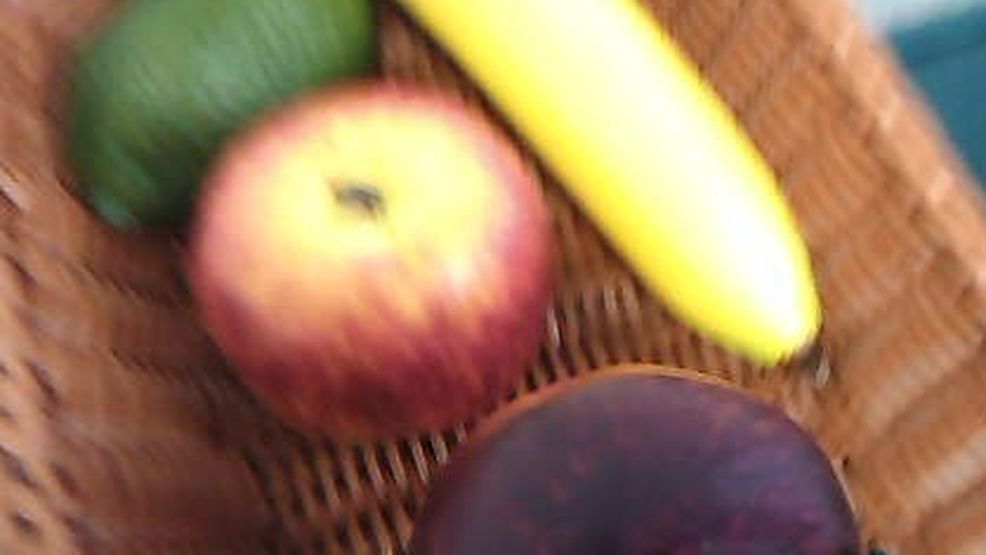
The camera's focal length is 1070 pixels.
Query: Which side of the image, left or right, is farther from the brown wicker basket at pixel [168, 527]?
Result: Right
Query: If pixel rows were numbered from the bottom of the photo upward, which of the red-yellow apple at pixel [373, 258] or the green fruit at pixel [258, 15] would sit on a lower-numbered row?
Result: The red-yellow apple
